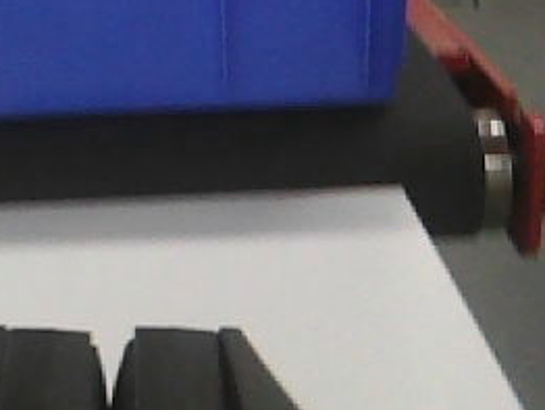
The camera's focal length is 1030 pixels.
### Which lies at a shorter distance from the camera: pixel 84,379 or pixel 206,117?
Pixel 84,379.

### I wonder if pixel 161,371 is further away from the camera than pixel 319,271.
No.

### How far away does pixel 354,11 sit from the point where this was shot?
72.1 cm.

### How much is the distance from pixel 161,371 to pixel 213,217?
58.4 cm.

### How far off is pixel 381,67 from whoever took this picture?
74.0 cm.

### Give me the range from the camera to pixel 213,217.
68.9 cm.

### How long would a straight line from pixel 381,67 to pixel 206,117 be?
12.8 cm.

